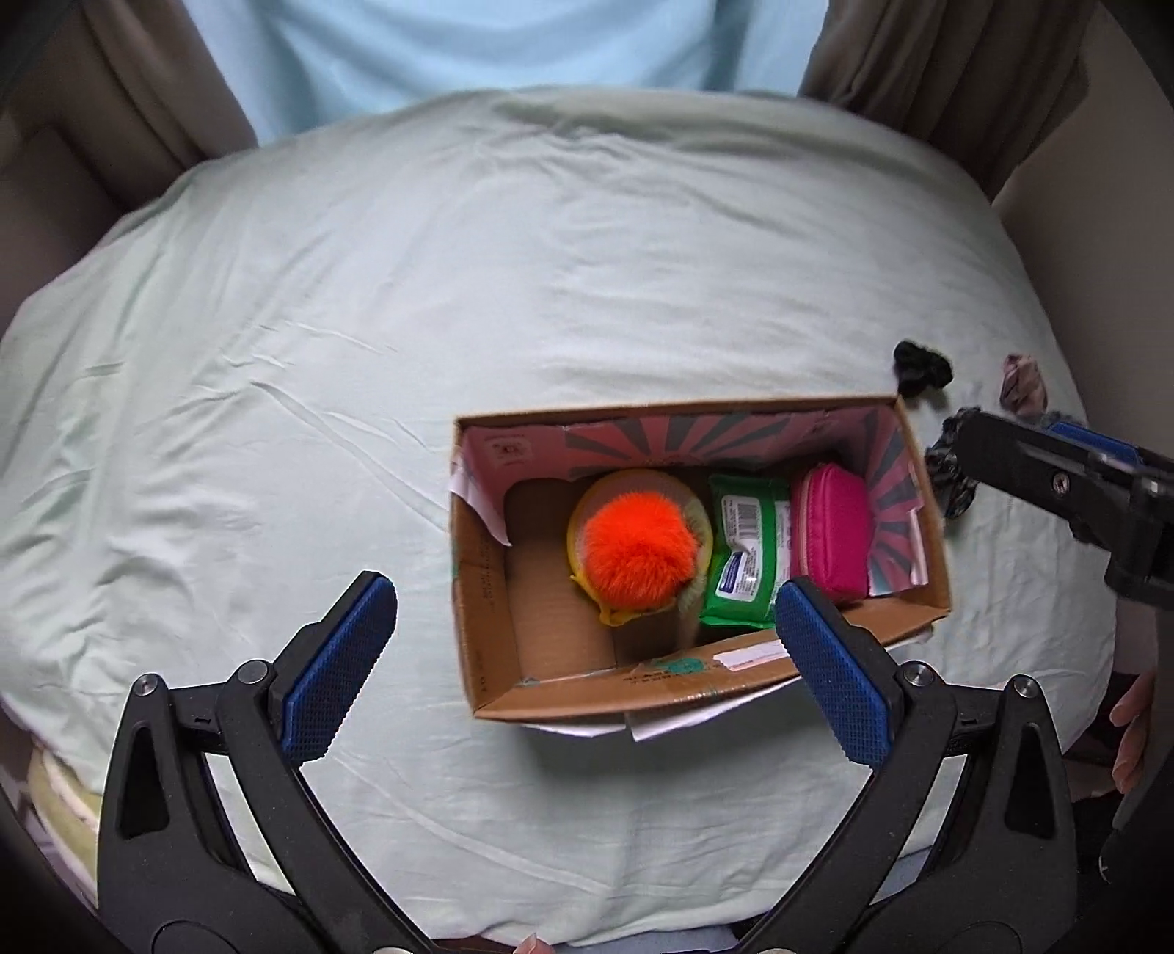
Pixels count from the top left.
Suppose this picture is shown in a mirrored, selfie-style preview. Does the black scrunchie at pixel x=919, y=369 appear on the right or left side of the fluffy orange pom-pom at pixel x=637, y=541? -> left
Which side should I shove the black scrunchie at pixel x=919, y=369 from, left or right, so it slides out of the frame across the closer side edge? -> left
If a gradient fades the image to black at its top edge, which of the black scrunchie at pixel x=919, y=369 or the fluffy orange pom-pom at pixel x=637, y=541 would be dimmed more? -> the black scrunchie
